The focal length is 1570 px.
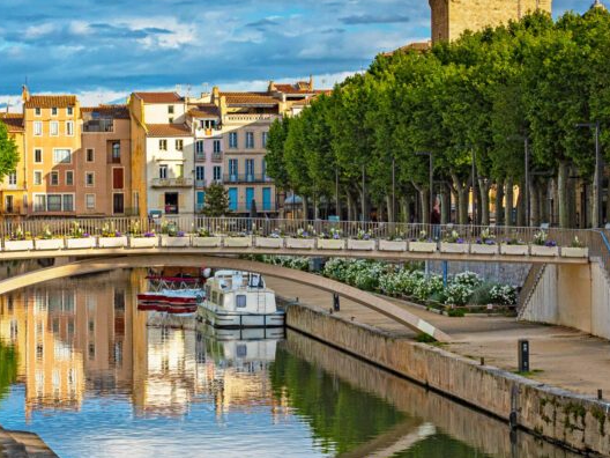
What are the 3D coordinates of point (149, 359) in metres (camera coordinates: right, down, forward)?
(-6.68, 5.59, 67.33)

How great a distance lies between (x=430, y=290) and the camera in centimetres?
7146

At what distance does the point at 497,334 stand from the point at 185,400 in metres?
12.0

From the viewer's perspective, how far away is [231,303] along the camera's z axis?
3094 inches

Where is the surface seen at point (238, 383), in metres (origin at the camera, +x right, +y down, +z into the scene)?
(-2.49, 5.79, 58.96)

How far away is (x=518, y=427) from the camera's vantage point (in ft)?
145

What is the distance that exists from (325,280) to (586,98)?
615 inches

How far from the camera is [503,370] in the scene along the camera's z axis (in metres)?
46.9

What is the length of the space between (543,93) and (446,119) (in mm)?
12444

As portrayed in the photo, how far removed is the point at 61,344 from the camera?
72.2 m

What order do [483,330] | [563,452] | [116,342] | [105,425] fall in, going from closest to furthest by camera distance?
[563,452]
[105,425]
[483,330]
[116,342]

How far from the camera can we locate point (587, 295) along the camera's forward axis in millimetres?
57063

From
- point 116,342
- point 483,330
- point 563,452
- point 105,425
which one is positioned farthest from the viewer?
point 116,342

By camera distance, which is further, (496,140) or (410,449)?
(496,140)

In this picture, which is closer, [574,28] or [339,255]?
[339,255]

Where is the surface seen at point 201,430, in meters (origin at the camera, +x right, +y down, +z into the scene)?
(-3.14, 6.13, 47.70)

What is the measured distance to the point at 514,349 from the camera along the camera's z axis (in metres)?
53.0

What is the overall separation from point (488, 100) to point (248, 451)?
37652mm

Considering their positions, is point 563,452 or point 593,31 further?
point 593,31

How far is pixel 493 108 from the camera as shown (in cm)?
7571

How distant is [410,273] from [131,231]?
2356 cm

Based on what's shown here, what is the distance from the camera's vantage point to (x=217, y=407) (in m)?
52.7

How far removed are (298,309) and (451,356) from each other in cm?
2803
